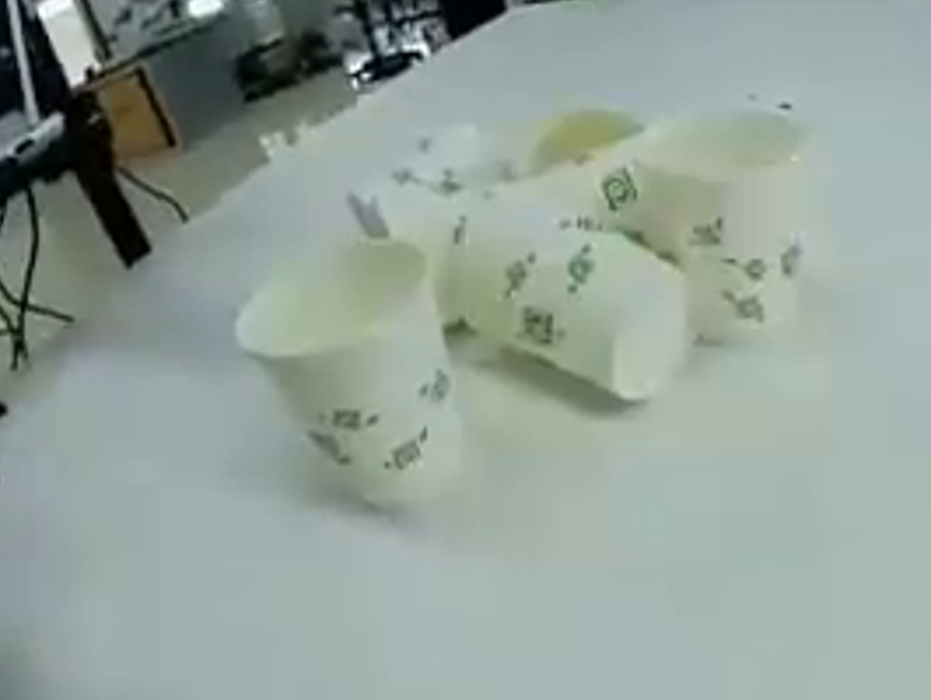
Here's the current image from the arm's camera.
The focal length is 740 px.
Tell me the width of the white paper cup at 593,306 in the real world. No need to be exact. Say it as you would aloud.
two inches
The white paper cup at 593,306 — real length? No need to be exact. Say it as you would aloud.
four inches
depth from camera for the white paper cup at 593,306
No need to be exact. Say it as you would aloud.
ten inches
